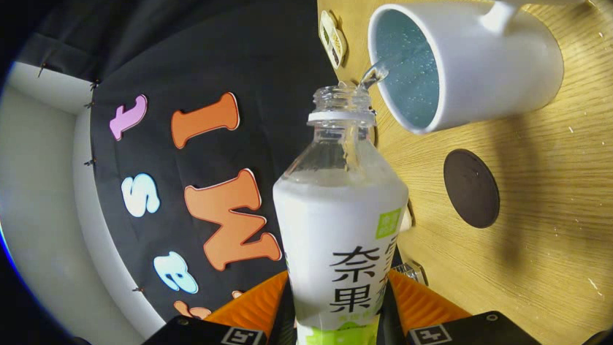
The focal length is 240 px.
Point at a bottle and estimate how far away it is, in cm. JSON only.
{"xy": [340, 241], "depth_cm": 8.6}
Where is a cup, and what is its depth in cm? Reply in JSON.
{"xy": [470, 62], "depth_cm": 6.4}
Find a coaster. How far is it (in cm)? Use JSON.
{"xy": [470, 187], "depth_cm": 22.2}
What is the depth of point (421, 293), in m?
0.103
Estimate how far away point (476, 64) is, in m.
0.065
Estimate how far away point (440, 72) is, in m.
0.066
